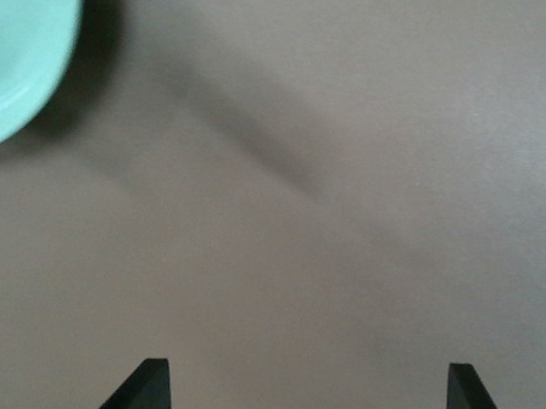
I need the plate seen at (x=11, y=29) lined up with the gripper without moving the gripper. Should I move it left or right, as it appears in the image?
Right.
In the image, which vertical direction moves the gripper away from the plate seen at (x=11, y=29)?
Down.
